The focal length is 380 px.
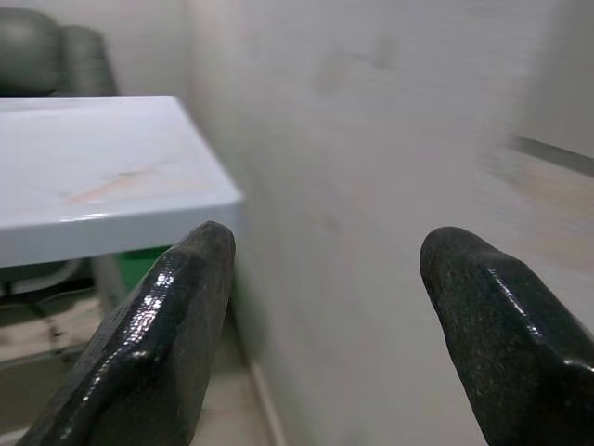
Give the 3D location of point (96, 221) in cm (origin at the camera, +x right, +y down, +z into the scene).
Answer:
(-19.6, 0.3, 36.3)

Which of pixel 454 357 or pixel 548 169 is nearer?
pixel 454 357

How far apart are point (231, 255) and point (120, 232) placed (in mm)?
319

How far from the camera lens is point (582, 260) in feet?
0.472

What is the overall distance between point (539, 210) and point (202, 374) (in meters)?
0.151

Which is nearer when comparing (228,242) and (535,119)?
(228,242)

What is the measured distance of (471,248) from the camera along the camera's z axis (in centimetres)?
8.2

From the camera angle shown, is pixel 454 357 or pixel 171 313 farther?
pixel 454 357

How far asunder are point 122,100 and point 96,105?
5.4 centimetres

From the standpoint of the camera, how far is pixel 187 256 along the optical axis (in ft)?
0.243

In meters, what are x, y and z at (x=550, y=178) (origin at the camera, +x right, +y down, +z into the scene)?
(0.102, -0.016, 0.150)

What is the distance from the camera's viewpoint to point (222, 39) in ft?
2.245

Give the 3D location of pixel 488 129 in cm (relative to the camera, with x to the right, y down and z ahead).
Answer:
(9.0, -4.2, 17.5)

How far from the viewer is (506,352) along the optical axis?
64 millimetres

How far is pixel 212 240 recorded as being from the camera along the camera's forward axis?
0.088 m

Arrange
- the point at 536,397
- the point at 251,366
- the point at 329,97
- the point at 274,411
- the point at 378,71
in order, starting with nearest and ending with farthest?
the point at 536,397 → the point at 378,71 → the point at 329,97 → the point at 274,411 → the point at 251,366

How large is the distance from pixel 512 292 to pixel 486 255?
1.2 centimetres

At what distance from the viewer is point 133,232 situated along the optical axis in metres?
0.380

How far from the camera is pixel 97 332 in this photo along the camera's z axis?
6.1 centimetres

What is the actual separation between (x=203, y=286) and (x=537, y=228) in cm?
15.0

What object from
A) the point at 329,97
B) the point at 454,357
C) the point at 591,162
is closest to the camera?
the point at 454,357

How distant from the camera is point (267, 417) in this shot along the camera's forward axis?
82.4cm

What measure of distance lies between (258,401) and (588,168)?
908mm
